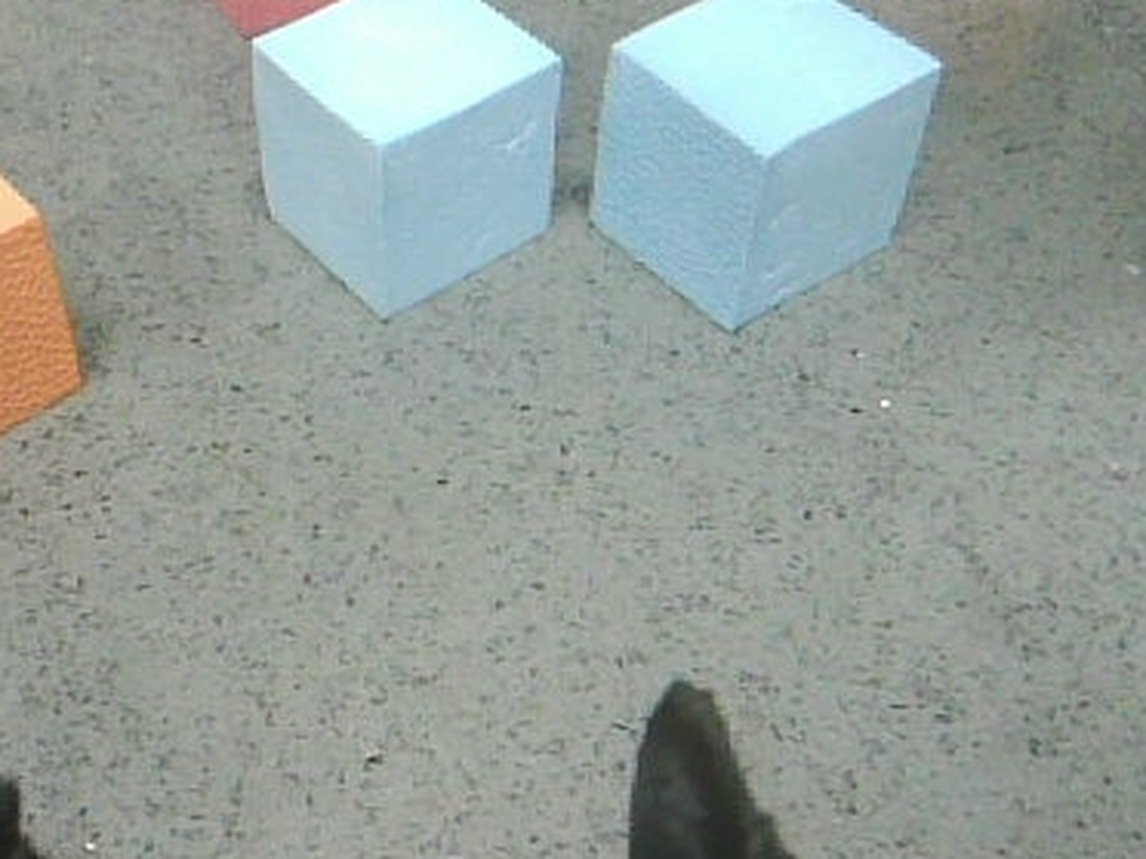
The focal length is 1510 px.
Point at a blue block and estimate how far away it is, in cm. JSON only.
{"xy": [402, 96], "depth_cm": 38.8}
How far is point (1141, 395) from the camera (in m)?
0.392
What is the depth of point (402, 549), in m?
0.371
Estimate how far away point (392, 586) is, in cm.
36.4
